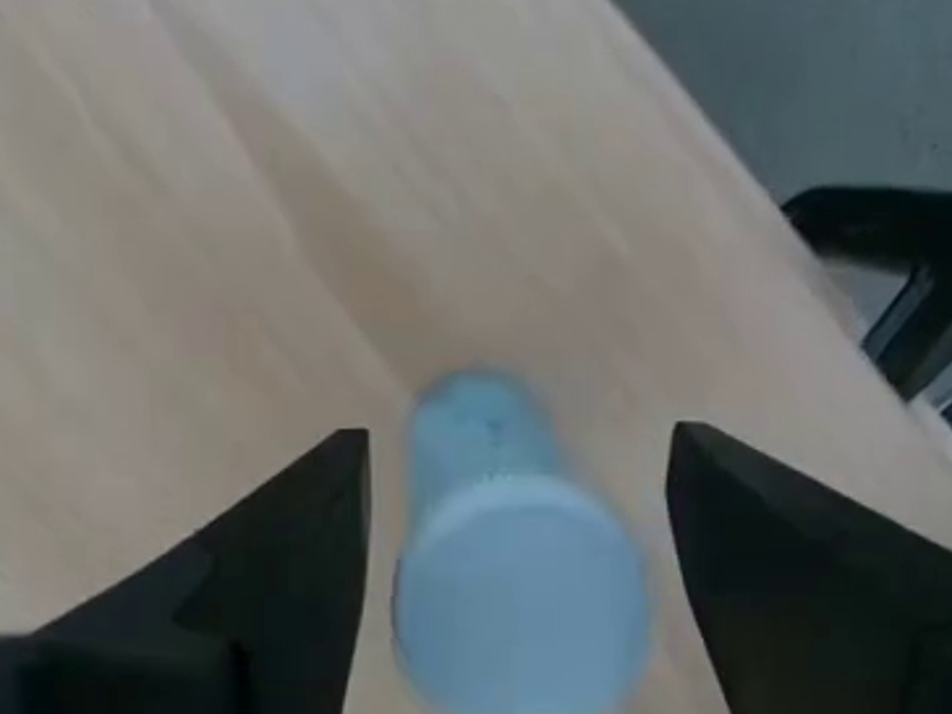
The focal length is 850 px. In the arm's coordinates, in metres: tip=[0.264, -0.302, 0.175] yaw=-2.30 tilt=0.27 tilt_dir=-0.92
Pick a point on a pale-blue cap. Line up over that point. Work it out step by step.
Pale-blue cap: at (508, 576)
Going straight down, the gripper lands at: (523, 465)
Offset right in the picture ≈ -0.006 m
Offset up in the picture ≈ -0.003 m
Picture right, in the arm's axes = (cos(yaw), sin(yaw)) = (cos(-2.30), sin(-2.30)) = (-0.666, -0.746)
Picture up, in the arm's axes = (-sin(yaw), cos(yaw)) = (0.746, -0.666)
Move = offset right × picture right + offset up × picture up = -0.006 × (-0.666, -0.746) + (-0.003) × (0.746, -0.666) = (0.002, 0.006) m
Target = tip + move = (0.264, -0.302) + (0.002, 0.006) = (0.266, -0.296) m
Distance to move = √(0.002² + 0.006²) = 0.006 m
Lined up before moving (within 0.02 m)? 0.006 < 0.02, so yes
